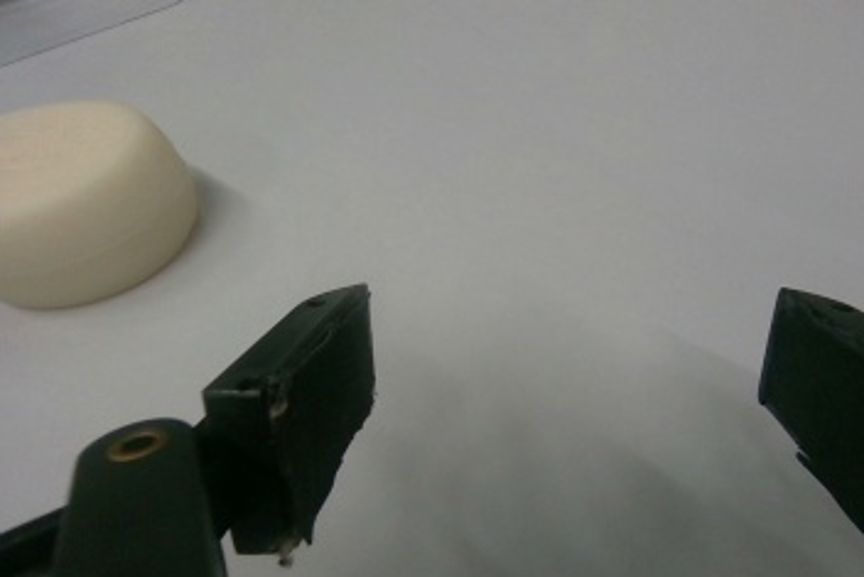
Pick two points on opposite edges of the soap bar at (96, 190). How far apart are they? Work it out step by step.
Physical span ~ 6.2 cm
Edges: (96, 101), (96, 298)
Apparent span = 298 - 101 = 197 px
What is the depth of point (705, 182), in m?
0.194
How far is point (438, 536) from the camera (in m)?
0.115
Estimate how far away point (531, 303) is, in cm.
15.8
